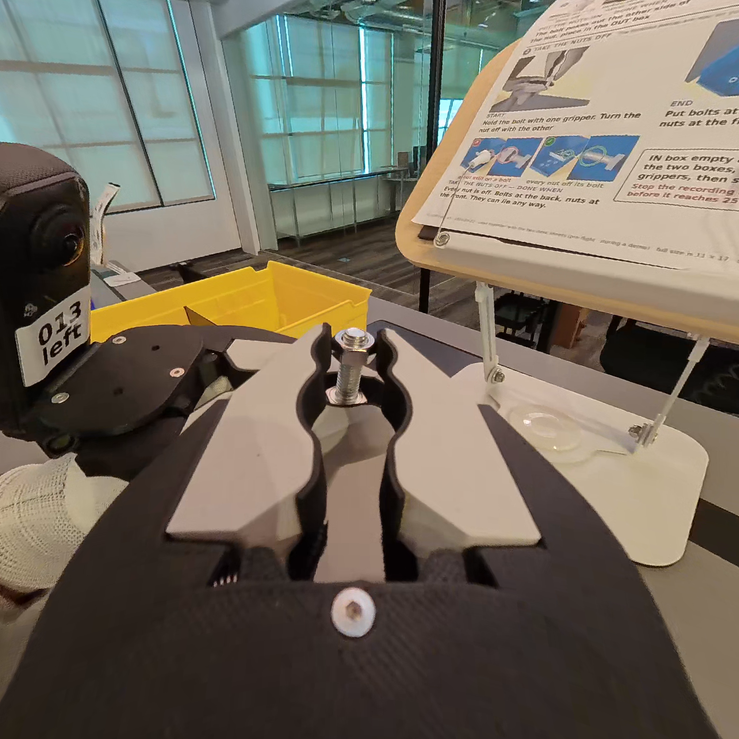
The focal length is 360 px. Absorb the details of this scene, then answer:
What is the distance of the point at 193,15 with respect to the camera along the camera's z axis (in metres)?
3.90

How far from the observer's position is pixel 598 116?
264 millimetres

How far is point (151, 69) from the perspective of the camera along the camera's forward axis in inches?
153.70

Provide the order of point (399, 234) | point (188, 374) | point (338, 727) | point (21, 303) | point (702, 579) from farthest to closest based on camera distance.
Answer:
point (399, 234) → point (702, 579) → point (188, 374) → point (21, 303) → point (338, 727)

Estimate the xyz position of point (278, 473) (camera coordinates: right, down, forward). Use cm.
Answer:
(-1.9, 2.2, 7.4)

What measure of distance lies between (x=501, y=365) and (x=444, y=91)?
5.53 metres

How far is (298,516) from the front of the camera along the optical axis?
6.9cm

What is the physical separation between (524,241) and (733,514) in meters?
0.25

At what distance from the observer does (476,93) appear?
342mm

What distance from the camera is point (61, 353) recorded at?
0.469 feet

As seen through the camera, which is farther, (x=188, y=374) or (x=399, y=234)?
(x=399, y=234)

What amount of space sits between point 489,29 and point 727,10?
4.80 m

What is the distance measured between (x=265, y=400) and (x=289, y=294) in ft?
1.49

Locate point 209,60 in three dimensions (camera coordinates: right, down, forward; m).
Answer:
(-1.893, -3.625, 4.067)

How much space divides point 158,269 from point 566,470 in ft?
17.95

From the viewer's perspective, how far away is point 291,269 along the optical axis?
496mm

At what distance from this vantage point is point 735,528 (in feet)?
0.88

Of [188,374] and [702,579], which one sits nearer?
[188,374]

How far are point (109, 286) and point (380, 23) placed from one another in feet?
17.71

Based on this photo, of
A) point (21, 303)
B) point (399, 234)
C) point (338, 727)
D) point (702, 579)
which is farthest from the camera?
point (399, 234)

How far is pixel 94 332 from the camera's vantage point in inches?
15.37

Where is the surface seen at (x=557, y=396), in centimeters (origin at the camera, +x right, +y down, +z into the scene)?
(19.9, 2.8, 39.4)

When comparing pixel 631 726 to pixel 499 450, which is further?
pixel 499 450
